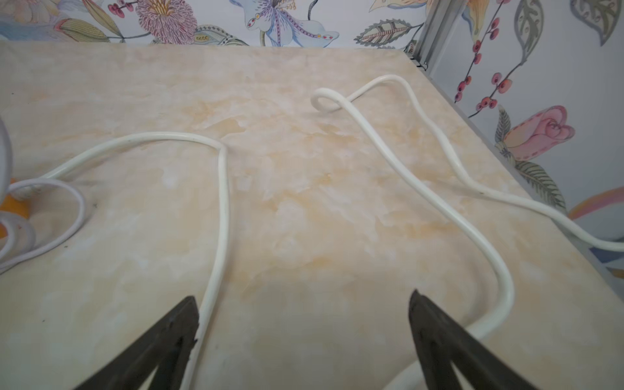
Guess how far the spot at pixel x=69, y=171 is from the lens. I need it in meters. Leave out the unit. 0.180
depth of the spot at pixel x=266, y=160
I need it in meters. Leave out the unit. 0.205
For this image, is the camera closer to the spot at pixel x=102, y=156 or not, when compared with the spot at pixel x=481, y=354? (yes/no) No.
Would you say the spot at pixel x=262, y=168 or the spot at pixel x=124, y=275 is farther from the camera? spot at pixel x=262, y=168
